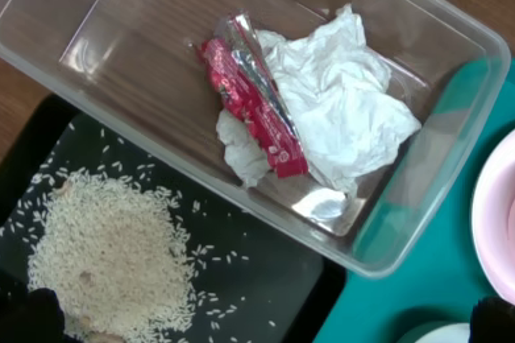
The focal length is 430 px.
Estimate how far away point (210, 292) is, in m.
0.358
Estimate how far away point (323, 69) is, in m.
0.338
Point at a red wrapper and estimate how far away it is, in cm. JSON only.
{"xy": [231, 53], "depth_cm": 32.2}
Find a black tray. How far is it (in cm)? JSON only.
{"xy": [289, 281], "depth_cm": 36.4}
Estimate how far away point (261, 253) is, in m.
0.364
